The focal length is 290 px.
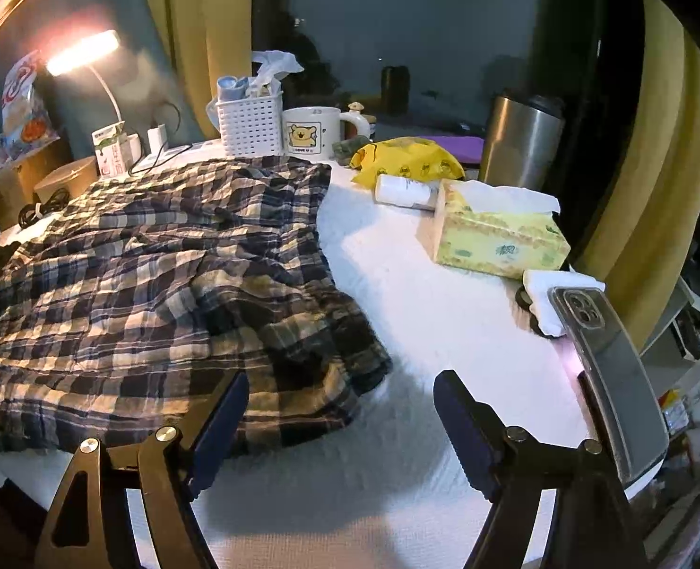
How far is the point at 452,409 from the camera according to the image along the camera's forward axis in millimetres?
93

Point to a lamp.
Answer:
(84, 52)

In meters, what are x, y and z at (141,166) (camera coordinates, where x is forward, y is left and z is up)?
(0.415, 0.392, 0.231)

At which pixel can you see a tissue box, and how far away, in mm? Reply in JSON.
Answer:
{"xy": [499, 240], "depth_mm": 214}

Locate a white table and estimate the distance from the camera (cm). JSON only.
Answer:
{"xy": [437, 306], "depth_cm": 21.4}

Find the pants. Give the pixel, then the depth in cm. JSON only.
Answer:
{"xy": [154, 276], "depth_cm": 18.6}

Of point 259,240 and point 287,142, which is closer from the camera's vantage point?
point 259,240

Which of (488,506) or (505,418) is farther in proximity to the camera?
(505,418)

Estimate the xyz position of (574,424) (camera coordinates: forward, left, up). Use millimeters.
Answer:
(137, -155, -93)

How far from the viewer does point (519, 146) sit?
0.789ft

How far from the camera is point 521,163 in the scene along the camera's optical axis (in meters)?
0.251

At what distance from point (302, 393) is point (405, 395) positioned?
6.1cm

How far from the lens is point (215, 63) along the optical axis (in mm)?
352

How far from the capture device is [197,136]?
1.537 feet

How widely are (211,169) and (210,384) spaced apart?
301 mm

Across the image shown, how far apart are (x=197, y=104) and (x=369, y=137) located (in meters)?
0.331

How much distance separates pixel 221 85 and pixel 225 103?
0.031 meters

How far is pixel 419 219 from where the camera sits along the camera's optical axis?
0.304 metres

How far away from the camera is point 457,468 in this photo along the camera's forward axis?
0.127m

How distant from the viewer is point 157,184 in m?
0.355

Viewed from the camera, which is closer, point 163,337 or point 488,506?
point 488,506
